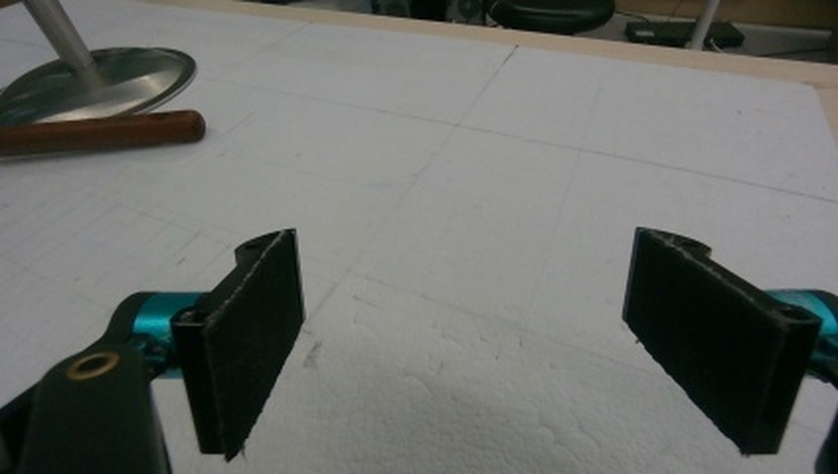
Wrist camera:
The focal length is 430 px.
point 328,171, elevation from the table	0.0 centimeters.
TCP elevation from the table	5.2 centimeters.
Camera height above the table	13.6 centimeters.
